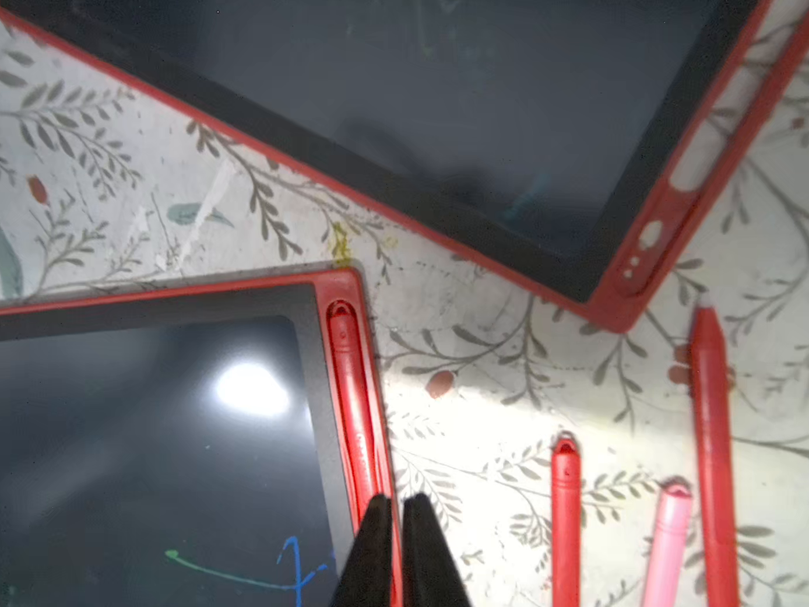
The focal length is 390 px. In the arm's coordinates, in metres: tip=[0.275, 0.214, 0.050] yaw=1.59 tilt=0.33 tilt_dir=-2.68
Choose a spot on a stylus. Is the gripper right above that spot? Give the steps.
Stylus: pixel (351, 386)
Going straight down, the gripper lands at: (424, 428)
Error right in the picture ≈ -0.024 m
Error up in the picture ≈ 0.014 m
Picture right, in the arm's axes = (cos(yaw), sin(yaw)) = (cos(1.59), sin(1.59)) = (-0.019, 1.000)
Picture up, in the arm's axes = (-sin(yaw), cos(yaw)) = (-1.000, -0.019)
Move = error right × picture right + error up × picture up = -0.024 × (-0.019, 1.000) + 0.014 × (-1.000, -0.019) = (-0.014, -0.024) m
Goal = tip + move = (0.275, 0.214) + (-0.014, -0.024) = (0.261, 0.190) m
Distance to move = √((-0.014)² + (-0.024)²) = 0.028 m
Lined up (within 0.02 m)? 0.028 ≥ 0.02, so no
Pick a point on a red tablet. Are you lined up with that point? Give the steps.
Red tablet: pixel (104, 465)
Going straight down, the gripper lands at: (424, 428)
Error right in the picture ≈ -0.126 m
Error up in the picture ≈ -0.024 m
Picture right, in the arm's axes = (cos(yaw), sin(yaw)) = (cos(1.59), sin(1.59)) = (-0.019, 1.000)
Picture up, in the arm's axes = (-sin(yaw), cos(yaw)) = (-1.000, -0.019)
Move = error right × picture right + error up × picture up = -0.126 × (-0.019, 1.000) + (-0.024) × (-1.000, -0.019) = (0.026, -0.126) m
Goal = tip + move = (0.275, 0.214) + (0.026, -0.126) = (0.301, 0.088) m
Distance to move = √(0.026² + (-0.126)²) = 0.129 m
Lined up (within 0.02 m)? 0.129 ≥ 0.02, so no
